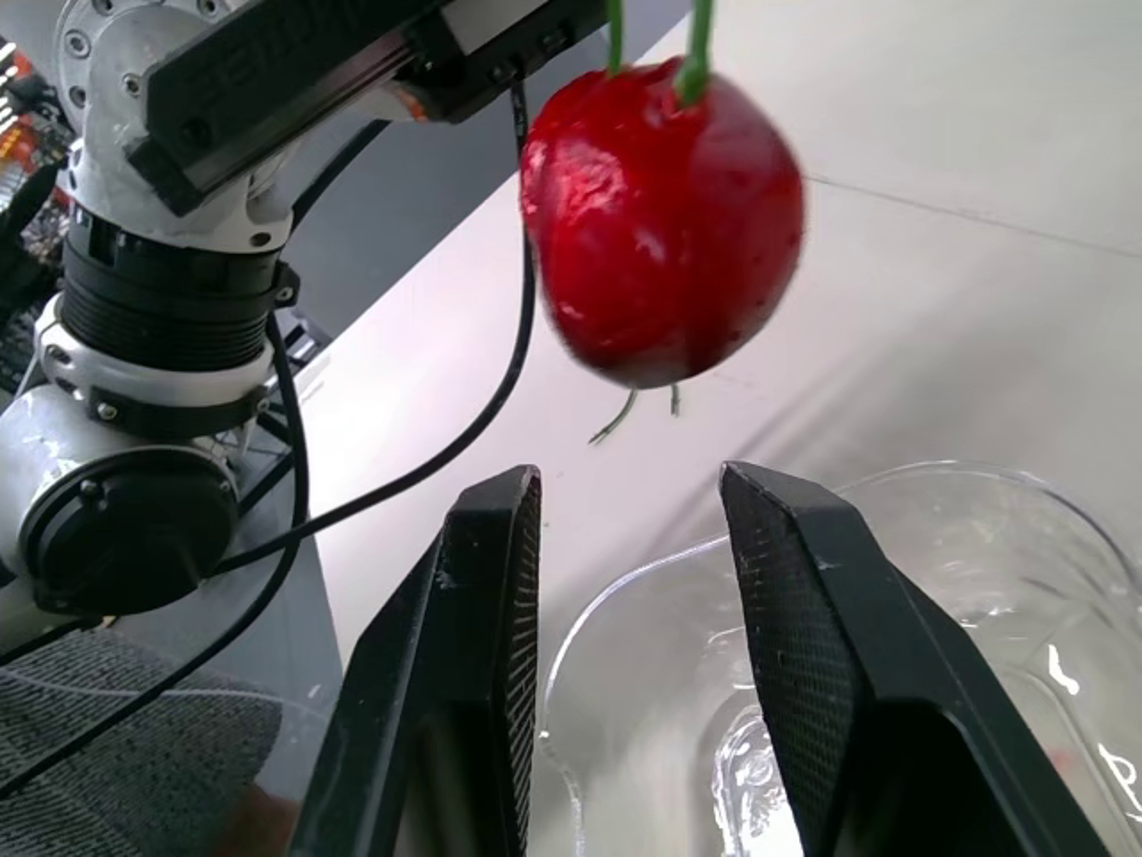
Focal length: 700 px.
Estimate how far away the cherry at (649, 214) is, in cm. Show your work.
Actual size ≈ 2.7 cm
Edge pixels: (542, 274), (784, 141)
Apparent size = √((784 − 542)² + (274 − 141)²) = 276 px
Distance = focal length × actual size ÷ apparent size = 700 × 2.7 ÷ 276 = 6.8 cm
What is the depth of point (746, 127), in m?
0.066
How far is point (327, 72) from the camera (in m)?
0.113
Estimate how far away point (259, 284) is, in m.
0.217
